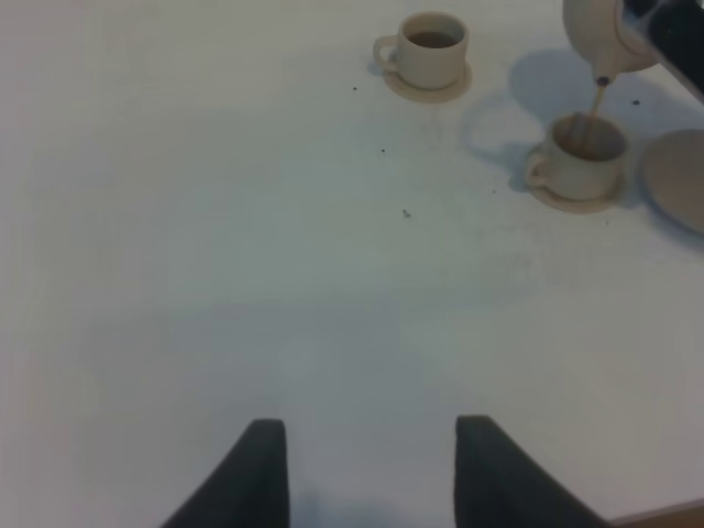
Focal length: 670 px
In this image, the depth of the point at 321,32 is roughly 24.3in.
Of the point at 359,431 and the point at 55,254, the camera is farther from the point at 55,254.
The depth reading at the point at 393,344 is 15.6in.
